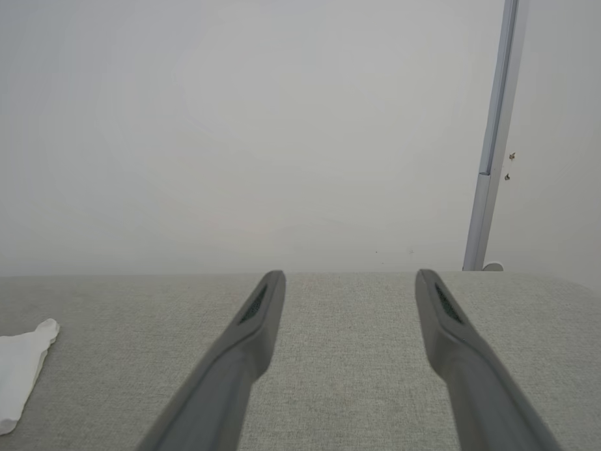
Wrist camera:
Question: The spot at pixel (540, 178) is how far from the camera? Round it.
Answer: That's 57cm.

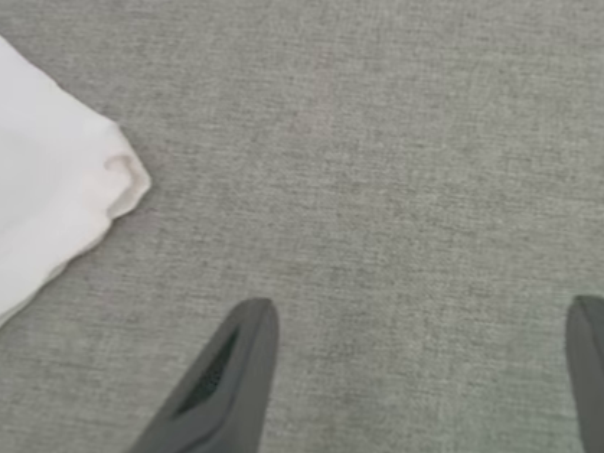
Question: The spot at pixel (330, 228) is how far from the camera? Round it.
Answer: That's 17cm.

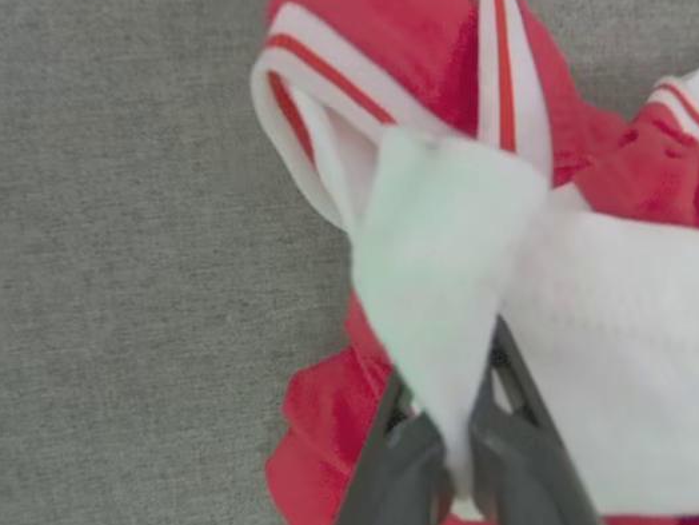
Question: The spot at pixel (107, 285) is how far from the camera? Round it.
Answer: That's 17cm.

